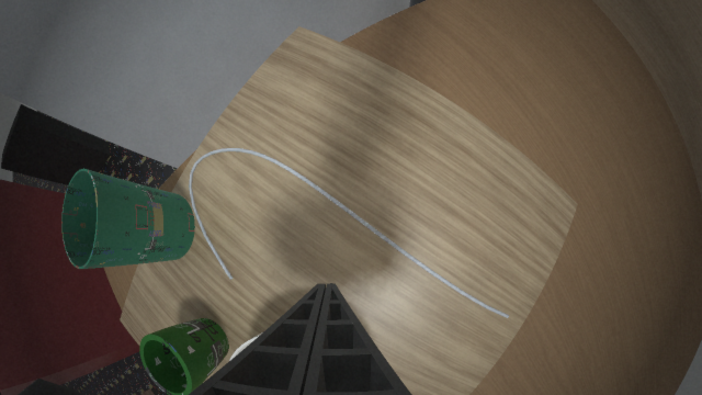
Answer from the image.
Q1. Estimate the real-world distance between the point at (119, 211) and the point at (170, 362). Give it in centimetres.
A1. approximately 14 centimeters

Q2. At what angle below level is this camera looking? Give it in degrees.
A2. approximately 82°

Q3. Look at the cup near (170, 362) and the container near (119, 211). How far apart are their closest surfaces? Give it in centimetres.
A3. approximately 5 centimeters

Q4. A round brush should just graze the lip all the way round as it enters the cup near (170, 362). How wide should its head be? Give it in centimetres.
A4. approximately 5 centimeters

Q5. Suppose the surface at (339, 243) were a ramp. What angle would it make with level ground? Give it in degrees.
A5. approximately 0°

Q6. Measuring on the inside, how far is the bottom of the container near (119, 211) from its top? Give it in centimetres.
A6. approximately 10 centimeters

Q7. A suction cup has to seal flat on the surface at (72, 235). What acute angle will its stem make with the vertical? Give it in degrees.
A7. approximately 90°

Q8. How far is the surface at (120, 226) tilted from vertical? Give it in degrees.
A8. approximately 0°

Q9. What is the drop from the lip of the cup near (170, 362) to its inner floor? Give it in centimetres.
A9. approximately 7 centimeters

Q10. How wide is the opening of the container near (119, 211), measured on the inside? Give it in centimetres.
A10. approximately 6 centimeters

